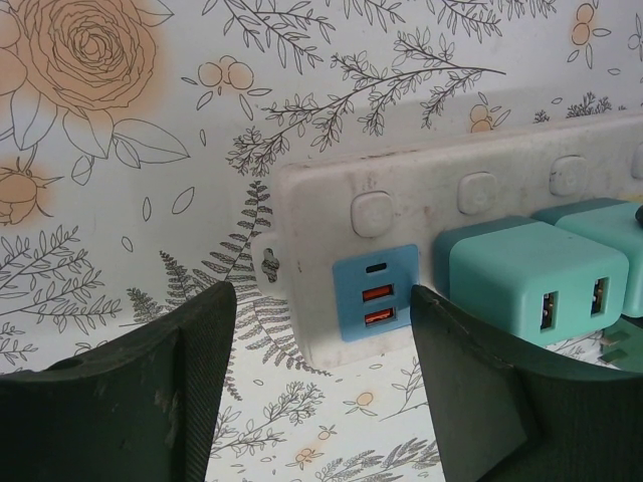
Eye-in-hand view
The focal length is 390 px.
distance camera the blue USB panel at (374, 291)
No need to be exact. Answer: Approximately 15 centimetres.
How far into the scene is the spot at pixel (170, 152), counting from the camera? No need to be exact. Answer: Approximately 14 centimetres.
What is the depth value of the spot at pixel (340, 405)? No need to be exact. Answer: Approximately 20 centimetres.
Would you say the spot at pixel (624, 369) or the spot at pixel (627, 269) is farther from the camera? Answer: The spot at pixel (624, 369).
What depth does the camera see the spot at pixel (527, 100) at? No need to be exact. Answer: Approximately 17 centimetres.
